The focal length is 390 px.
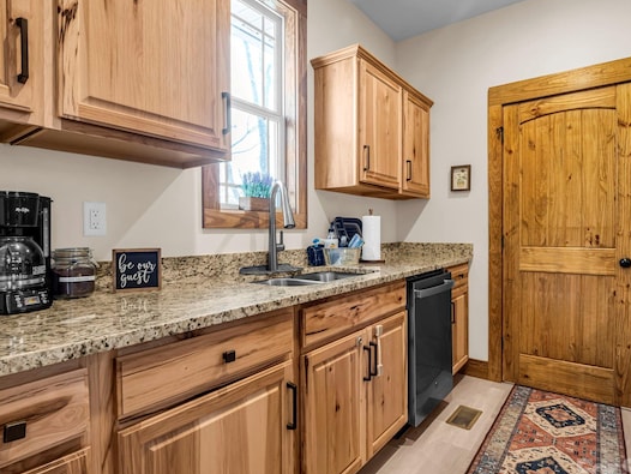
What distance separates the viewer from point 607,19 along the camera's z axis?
2.56m

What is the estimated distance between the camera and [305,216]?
238cm

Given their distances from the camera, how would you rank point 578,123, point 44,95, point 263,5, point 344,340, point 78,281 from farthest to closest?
point 578,123 → point 263,5 → point 344,340 → point 78,281 → point 44,95

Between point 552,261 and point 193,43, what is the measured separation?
2.66 meters

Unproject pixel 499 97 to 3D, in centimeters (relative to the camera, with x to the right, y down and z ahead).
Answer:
(139, -105, 291)

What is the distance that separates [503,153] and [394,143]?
89 centimetres

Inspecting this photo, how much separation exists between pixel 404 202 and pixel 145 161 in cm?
238

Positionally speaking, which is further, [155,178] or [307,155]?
[307,155]

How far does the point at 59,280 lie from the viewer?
1.23m

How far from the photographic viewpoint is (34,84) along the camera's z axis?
0.97 meters

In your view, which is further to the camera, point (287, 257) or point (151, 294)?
point (287, 257)

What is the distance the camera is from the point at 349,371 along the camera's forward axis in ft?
5.23

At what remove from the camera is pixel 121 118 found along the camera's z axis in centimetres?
115

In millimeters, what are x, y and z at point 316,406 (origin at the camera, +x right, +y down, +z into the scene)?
(2, 618, 1405)

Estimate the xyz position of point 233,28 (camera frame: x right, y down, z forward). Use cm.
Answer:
(-44, -112, 209)

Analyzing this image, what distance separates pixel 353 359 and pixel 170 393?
866 millimetres

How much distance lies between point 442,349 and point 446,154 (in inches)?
63.7

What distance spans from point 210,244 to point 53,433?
113 cm

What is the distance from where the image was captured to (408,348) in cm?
204

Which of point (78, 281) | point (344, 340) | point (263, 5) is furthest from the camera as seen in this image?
point (263, 5)

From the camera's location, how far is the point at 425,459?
1.95 meters

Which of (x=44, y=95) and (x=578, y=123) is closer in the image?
(x=44, y=95)

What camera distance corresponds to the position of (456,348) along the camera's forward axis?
2759 mm
